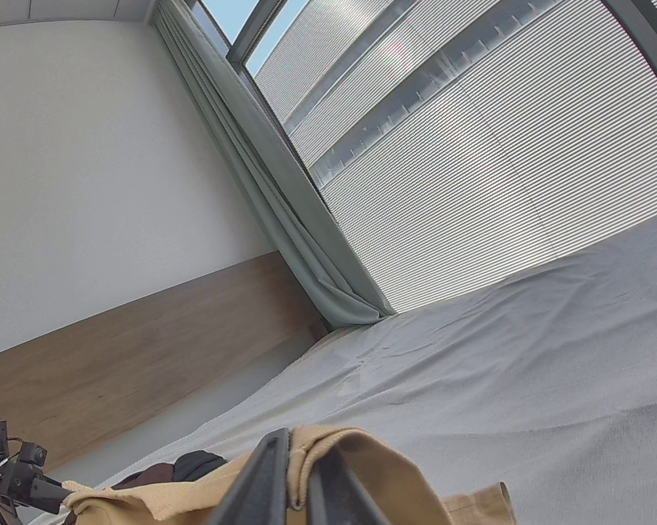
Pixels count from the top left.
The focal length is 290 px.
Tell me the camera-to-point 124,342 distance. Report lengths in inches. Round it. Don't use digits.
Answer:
thirty-two inches
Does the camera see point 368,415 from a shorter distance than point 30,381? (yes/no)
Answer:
yes
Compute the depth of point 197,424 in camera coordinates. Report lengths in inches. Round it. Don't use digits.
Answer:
thirty-three inches
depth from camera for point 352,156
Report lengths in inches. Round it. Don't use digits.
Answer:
forty-seven inches
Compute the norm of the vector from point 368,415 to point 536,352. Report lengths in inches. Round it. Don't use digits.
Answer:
twelve inches
